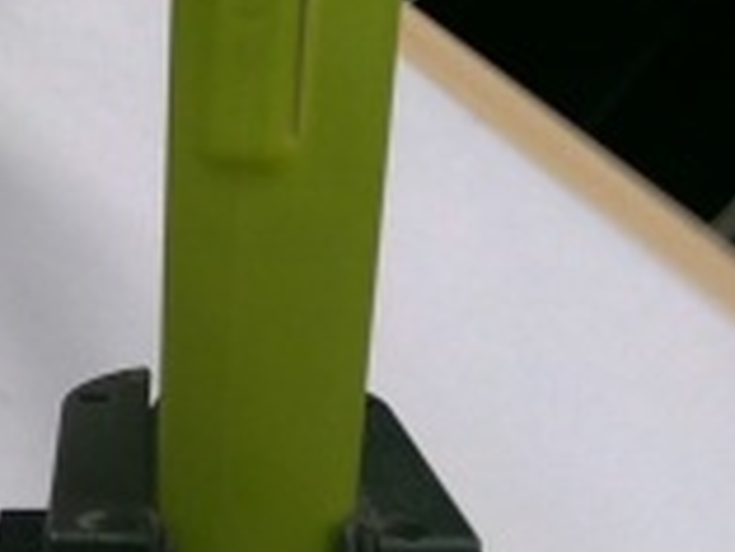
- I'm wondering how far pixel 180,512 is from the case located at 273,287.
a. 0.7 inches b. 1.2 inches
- a
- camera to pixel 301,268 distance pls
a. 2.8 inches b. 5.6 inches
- a
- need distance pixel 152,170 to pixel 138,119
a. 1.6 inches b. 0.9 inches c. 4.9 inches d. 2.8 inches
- b
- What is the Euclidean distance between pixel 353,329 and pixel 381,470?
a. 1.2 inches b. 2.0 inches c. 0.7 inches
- c
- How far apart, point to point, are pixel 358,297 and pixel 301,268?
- 0.2 inches
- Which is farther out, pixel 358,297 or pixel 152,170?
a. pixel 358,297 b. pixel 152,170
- b
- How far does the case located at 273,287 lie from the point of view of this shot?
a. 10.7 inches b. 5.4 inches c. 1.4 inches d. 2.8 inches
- d
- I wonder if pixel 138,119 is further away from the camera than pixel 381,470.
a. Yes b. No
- a
